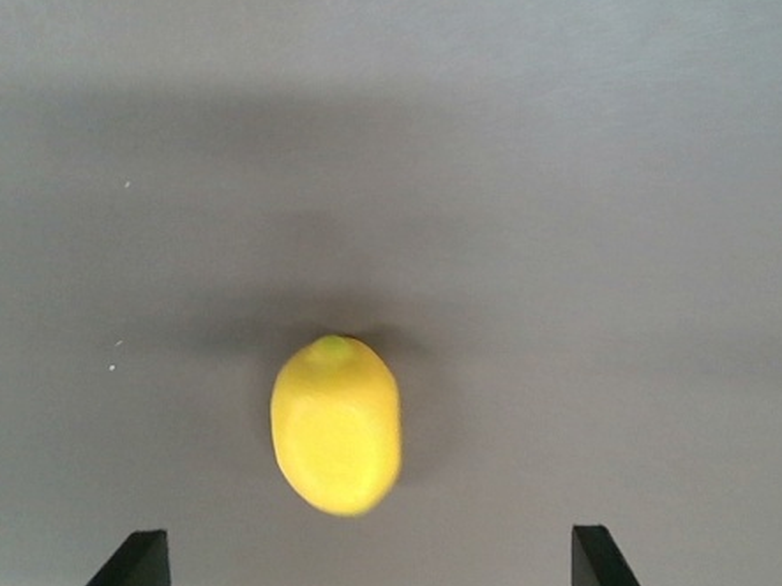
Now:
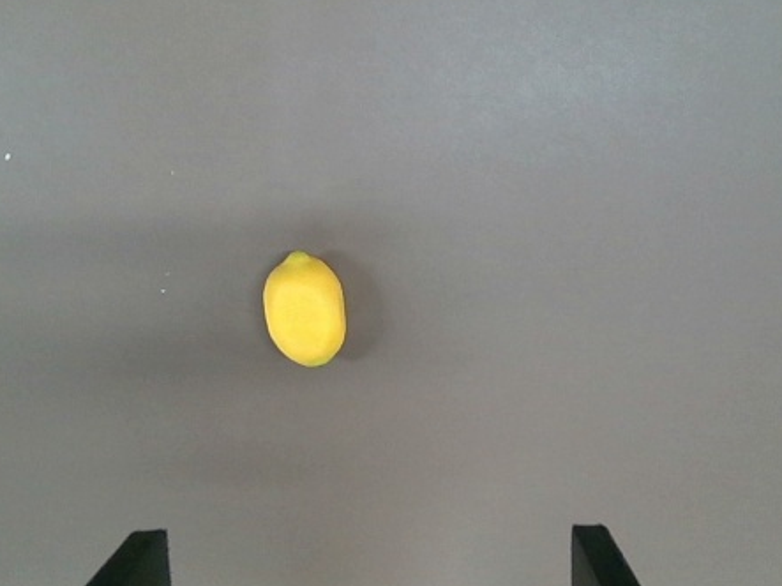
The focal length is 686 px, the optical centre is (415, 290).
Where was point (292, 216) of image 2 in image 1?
[321, 268]
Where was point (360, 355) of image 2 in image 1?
[417, 479]
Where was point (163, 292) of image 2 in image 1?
[112, 370]
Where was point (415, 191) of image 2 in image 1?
[528, 241]
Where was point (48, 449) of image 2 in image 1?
out of view
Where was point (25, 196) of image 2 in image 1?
out of view
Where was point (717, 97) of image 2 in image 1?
out of view
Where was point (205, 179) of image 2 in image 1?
[180, 200]
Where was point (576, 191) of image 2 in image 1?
out of view
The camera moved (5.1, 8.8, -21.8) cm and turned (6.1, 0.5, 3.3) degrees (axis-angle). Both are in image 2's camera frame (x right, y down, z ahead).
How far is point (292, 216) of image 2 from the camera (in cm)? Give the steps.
Match in image 1: (321, 268)
Lens distortion: small
With the camera's turn undone = (321, 268) rotated by (-6.1, -0.5, -3.3) degrees = (316, 347)
Shift in y = 347 - 216 = 131 px
Pixels from centre = 347 - 290 = 57 px
Depth = (focal length × move down - pixels from centre × move ahead) / shift = (686 × 8.8 - 57 × (-21.8)) / 131 = (6036.8 - (-1242.6)) / 131 = 7279.4 / 131 = 55.6 cm
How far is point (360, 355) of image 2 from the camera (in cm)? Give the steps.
Match in image 1: (417, 479)
Lens distortion: small
With the camera's turn undone = (417, 479) rotated by (-6.1, -0.5, -3.3) degrees = (424, 560)
Shift in y = 560 - 355 = 205 px
Pixels from centre = 560 - 290 = 270 px
Depth = (focal length × move down - pixels from centre × move ahead) / shift = (686 × 8.8 - 270 × (-21.8)) / 205 = (6036.8 - (-5886)) / 205 = 11922.8 / 205 = 58.2 cm
